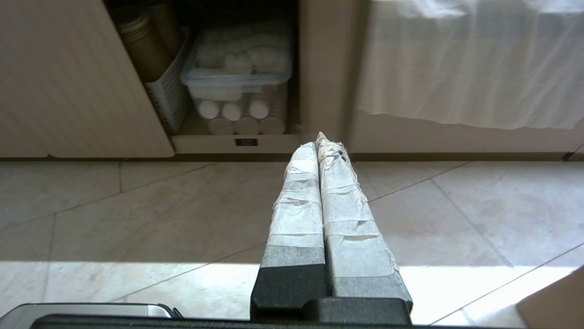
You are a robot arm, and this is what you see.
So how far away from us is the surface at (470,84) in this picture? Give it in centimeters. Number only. 70.4
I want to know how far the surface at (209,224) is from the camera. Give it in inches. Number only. 32.6
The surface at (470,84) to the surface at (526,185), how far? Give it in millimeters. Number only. 418
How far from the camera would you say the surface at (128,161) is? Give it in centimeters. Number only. 98.6
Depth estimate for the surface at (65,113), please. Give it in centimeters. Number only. 79.3
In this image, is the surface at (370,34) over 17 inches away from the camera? yes
